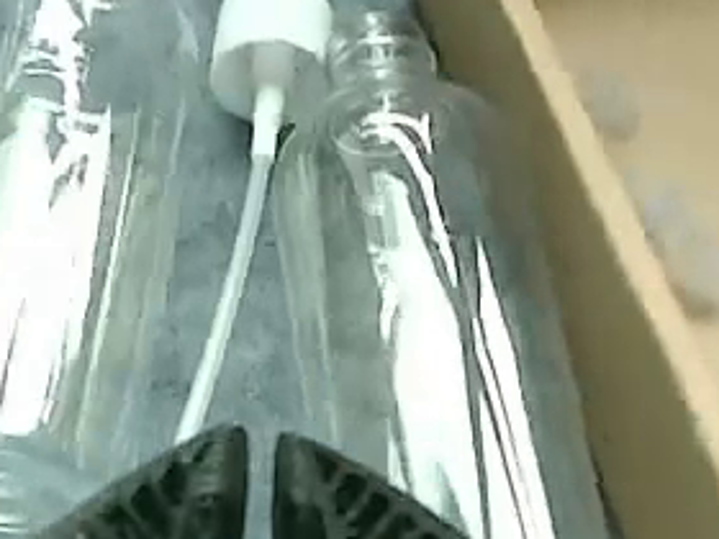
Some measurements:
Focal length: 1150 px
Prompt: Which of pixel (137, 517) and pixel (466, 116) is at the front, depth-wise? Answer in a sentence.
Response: Comparing pixel (137, 517) and pixel (466, 116), the smaller distance from the camera belongs to pixel (137, 517).

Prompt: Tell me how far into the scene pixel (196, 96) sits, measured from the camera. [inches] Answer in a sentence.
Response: Pixel (196, 96) appears at a camera distance of 8.6 inches.

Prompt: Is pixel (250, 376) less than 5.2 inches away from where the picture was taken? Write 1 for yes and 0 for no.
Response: 0

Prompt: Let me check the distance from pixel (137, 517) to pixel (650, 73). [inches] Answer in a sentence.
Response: The distance separating pixel (137, 517) and pixel (650, 73) is roughly 6.0 inches.

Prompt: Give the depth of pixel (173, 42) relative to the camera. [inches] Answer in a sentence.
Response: The distance from the camera to pixel (173, 42) is 8.8 inches.

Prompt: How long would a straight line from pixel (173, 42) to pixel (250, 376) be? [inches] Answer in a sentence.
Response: The actual distance between pixel (173, 42) and pixel (250, 376) is close to 2.8 inches.

